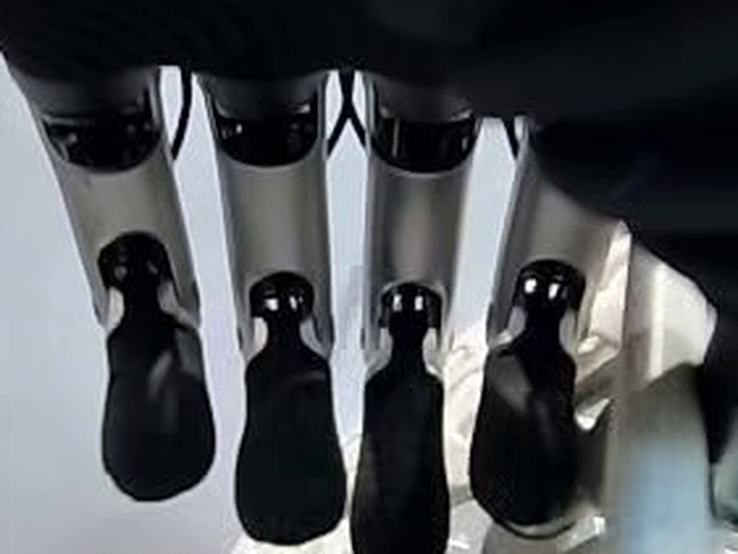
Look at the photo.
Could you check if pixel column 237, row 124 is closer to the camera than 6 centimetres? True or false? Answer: False.
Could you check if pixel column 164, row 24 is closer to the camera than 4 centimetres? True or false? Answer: False.
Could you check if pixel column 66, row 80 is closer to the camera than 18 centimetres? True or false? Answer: True.
